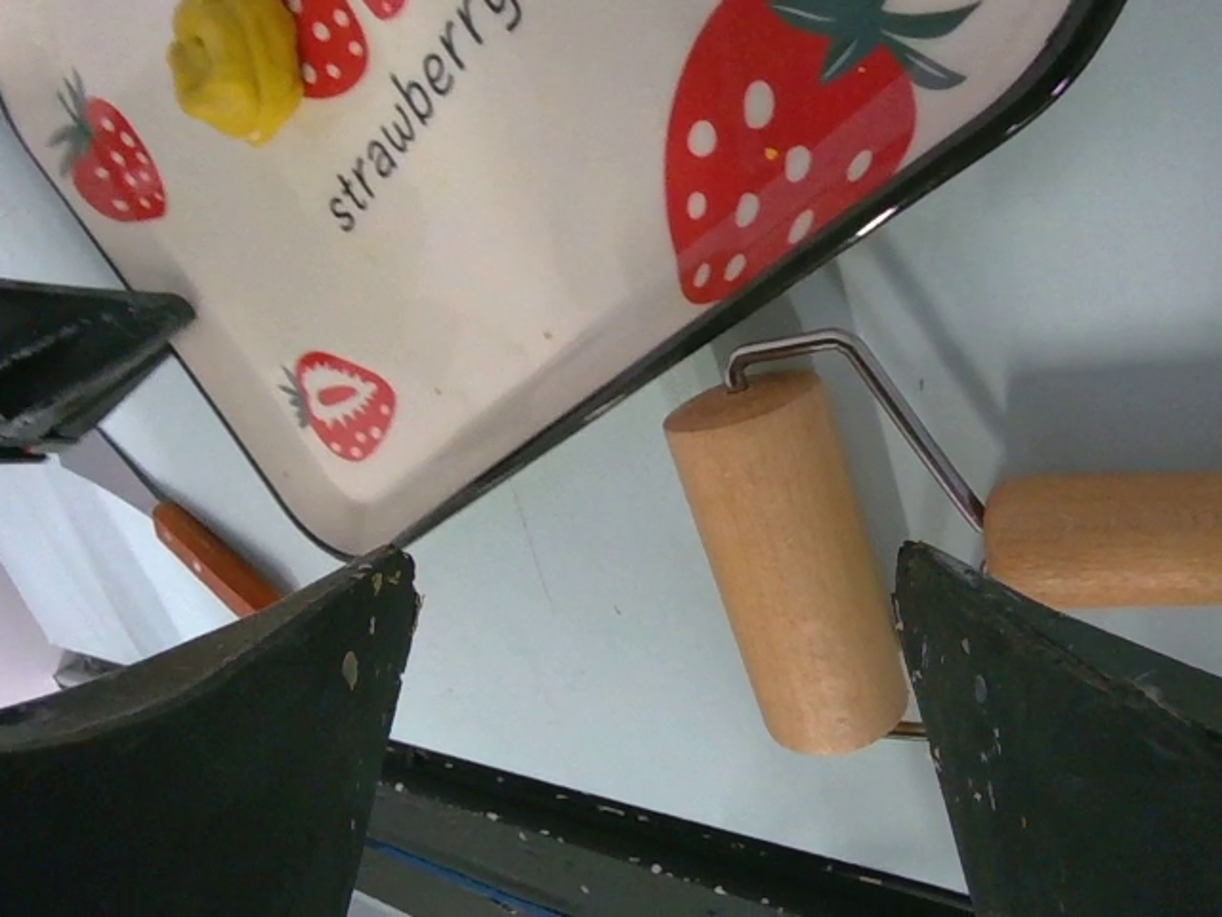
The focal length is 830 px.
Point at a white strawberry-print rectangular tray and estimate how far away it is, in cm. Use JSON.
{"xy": [556, 176], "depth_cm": 22.3}
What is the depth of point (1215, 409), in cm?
16.4
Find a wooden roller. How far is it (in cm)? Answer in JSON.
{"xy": [753, 440], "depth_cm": 18.9}
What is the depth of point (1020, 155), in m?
0.164
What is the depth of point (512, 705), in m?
0.358
